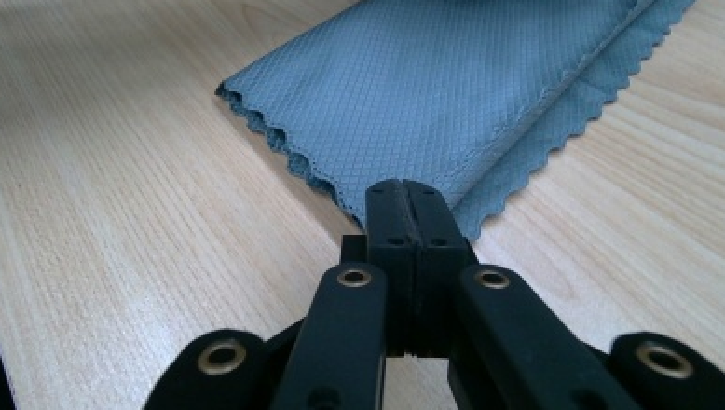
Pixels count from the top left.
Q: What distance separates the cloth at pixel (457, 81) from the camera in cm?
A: Estimated at 17.3 cm.
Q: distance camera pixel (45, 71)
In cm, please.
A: Approximately 18.1 cm.
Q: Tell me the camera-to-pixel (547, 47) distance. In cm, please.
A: Roughly 18.5 cm from the viewpoint.
